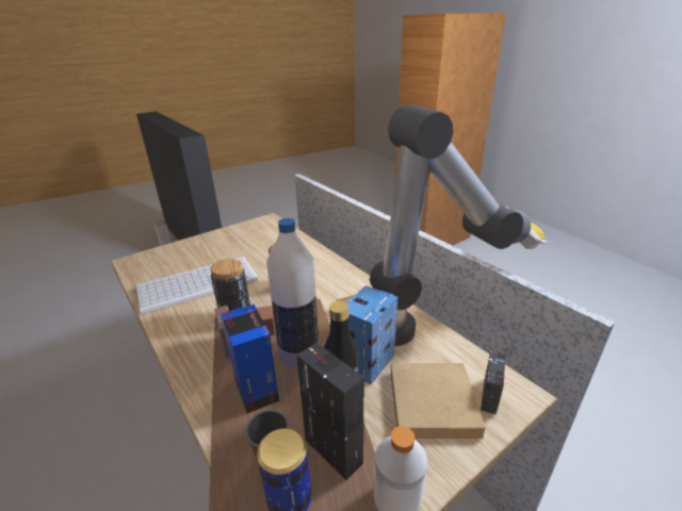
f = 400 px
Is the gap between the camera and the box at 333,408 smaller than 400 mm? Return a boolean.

false

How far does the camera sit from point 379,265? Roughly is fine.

845 mm

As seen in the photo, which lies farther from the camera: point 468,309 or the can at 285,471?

point 468,309

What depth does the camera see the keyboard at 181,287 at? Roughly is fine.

1053 mm

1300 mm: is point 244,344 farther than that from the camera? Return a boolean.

false

